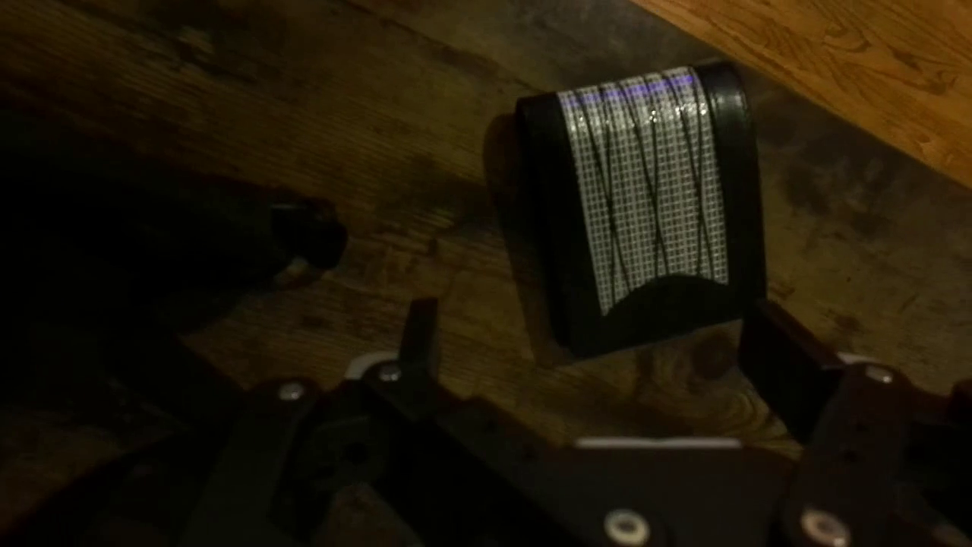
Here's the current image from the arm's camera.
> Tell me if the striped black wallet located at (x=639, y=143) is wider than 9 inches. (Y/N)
N
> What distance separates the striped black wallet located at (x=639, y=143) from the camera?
0.225 metres
